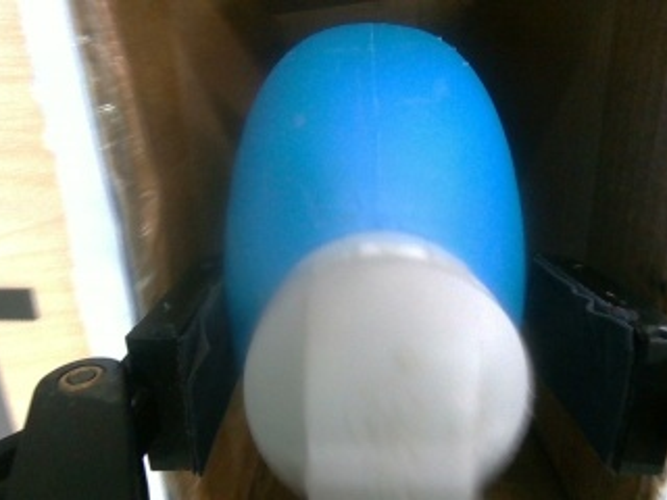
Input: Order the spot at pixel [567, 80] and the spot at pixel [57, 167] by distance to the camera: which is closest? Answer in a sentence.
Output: Comparing the spot at pixel [567, 80] with the spot at pixel [57, 167], the nearer to the camera is the spot at pixel [567, 80].
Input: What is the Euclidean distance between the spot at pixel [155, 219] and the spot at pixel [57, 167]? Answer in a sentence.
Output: In the real scene, the spot at pixel [155, 219] and the spot at pixel [57, 167] are separated by 21.5 centimetres, point to point.
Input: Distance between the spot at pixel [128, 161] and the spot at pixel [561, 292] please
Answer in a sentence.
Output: Taking depth into account, the spot at pixel [128, 161] and the spot at pixel [561, 292] are 7.9 centimetres apart.
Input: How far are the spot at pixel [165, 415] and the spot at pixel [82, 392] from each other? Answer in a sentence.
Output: The distance from the spot at pixel [165, 415] to the spot at pixel [82, 392] is 1.3 centimetres.
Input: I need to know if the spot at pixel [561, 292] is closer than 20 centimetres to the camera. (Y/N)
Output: Y
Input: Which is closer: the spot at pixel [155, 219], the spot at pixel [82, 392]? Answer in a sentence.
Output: Comparing the spot at pixel [155, 219] and the spot at pixel [82, 392], the smaller distance from the camera belongs to the spot at pixel [82, 392].
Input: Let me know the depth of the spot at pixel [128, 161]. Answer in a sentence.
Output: The spot at pixel [128, 161] is at a depth of 7.8 centimetres.
